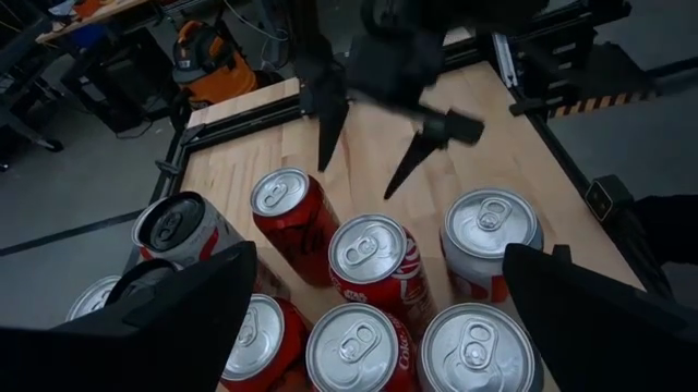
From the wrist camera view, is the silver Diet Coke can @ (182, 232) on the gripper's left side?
Yes
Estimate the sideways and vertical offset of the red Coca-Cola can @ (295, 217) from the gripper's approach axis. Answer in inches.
Left by 2.2 in; down by 2.1 in
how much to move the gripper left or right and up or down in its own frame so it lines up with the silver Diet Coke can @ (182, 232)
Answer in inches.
Left by 5.1 in; down by 2.0 in
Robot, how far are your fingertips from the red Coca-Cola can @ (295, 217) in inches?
7.0 in
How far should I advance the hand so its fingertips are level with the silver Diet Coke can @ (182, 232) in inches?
5.1 in
